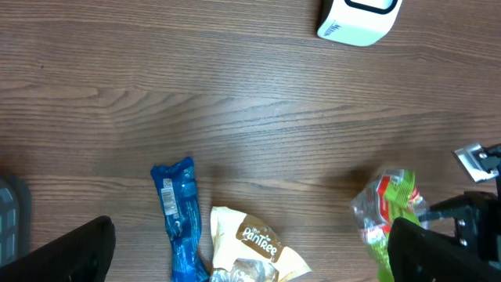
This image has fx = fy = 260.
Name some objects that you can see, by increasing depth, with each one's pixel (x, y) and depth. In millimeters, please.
1. beige snack bag: [246, 249]; 343 mm
2. blue plastic wrapper: [177, 190]; 344 mm

